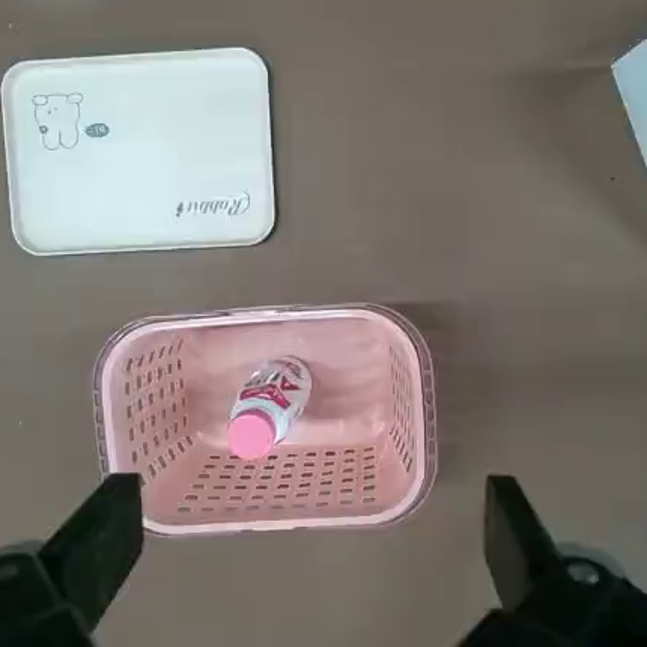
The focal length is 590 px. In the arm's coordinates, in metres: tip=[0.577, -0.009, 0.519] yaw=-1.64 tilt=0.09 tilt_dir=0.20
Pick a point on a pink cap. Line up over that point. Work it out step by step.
Pink cap: pixel (250, 429)
Going straight down, the gripper lands at: (359, 319)
Error right in the picture ≈ -0.085 m
Error up in the picture ≈ -0.073 m
Picture right, in the arm's axes = (cos(yaw), sin(yaw)) = (cos(-1.64), sin(-1.64)) = (-0.069, -0.998)
Picture up, in the arm's axes = (-sin(yaw), cos(yaw)) = (0.998, -0.069)
Move = error right × picture right + error up × picture up = -0.085 × (-0.069, -0.998) + (-0.073) × (0.998, -0.069) = (-0.067, 0.090) m
New position = tip + move = (0.577, -0.009) + (-0.067, 0.090) = (0.510, 0.081) m
Distance to move = √((-0.067)² + 0.090²) = 0.112 m
Lined up to begin with (within 0.02 m)? 0.112 ≥ 0.02, so no
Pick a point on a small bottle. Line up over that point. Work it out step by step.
Small bottle: pixel (271, 402)
Going straight down, the gripper lands at: (359, 319)
Error right in the picture ≈ -0.073 m
Error up in the picture ≈ -0.058 m
Picture right, in the arm's axes = (cos(yaw), sin(yaw)) = (cos(-1.64), sin(-1.64)) = (-0.069, -0.998)
Picture up, in the arm's axes = (-sin(yaw), cos(yaw)) = (0.998, -0.069)
Move = error right × picture right + error up × picture up = -0.073 × (-0.069, -0.998) + (-0.058) × (0.998, -0.069) = (-0.053, 0.077) m
New position = tip + move = (0.577, -0.009) + (-0.053, 0.077) = (0.524, 0.068) m
Distance to move = √((-0.053)² + 0.077²) = 0.093 m
Lined up to begin with (within 0.02 m)? 0.093 ≥ 0.02, so no
